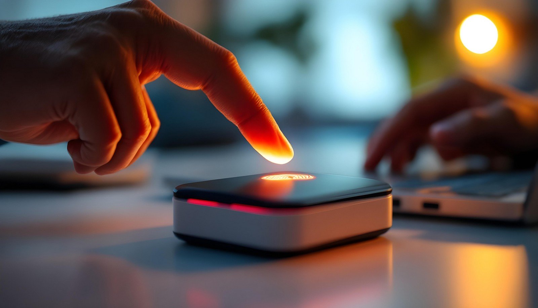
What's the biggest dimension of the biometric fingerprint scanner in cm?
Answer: 10.0
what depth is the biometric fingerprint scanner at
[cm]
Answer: 33.2
